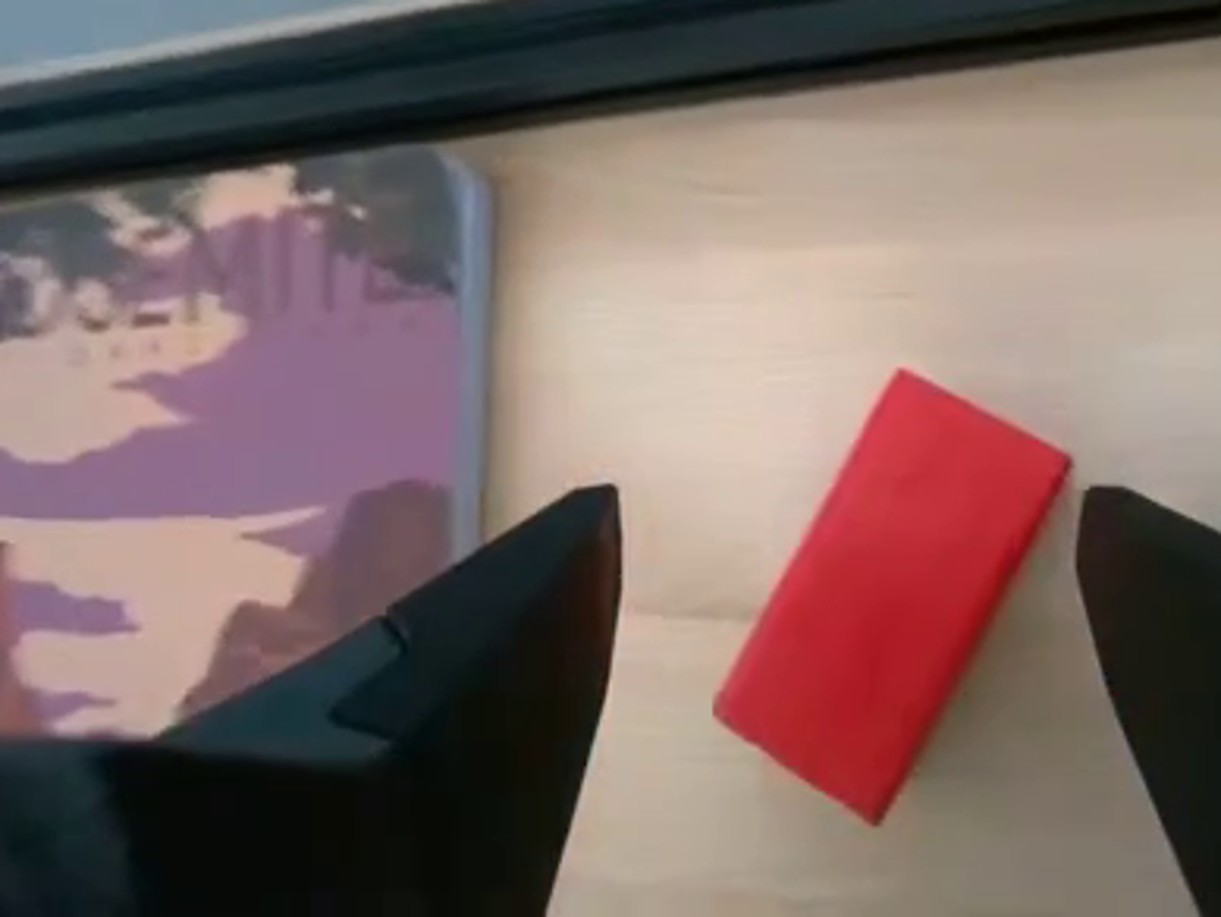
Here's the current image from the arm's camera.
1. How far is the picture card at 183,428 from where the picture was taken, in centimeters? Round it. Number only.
21
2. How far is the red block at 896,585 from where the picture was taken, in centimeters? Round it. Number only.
15
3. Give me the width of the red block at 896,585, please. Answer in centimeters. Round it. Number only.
3
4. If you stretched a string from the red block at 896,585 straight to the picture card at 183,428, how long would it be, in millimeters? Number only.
156
